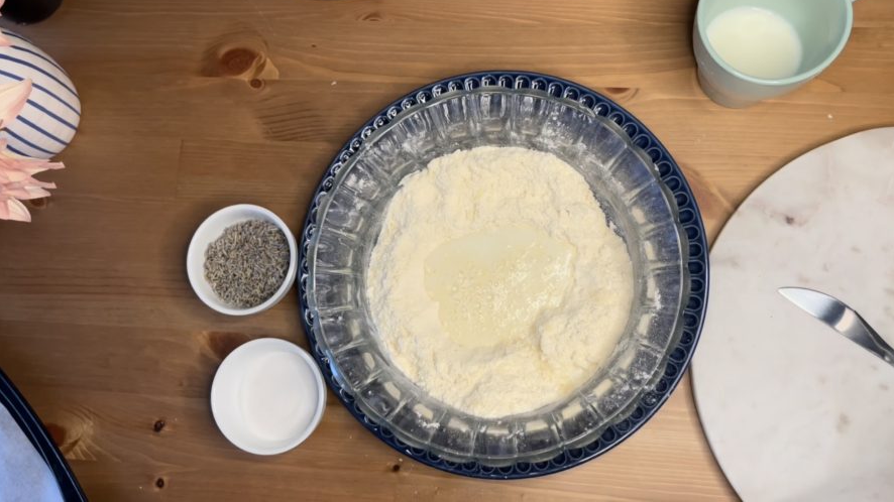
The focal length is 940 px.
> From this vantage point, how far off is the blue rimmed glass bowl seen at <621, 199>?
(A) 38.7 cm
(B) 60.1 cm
(B) 60.1 cm
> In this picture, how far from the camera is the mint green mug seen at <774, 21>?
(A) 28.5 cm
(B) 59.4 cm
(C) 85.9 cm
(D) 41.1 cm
(B) 59.4 cm
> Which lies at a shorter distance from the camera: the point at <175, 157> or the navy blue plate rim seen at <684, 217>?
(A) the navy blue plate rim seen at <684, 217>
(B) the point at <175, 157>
(A) the navy blue plate rim seen at <684, 217>
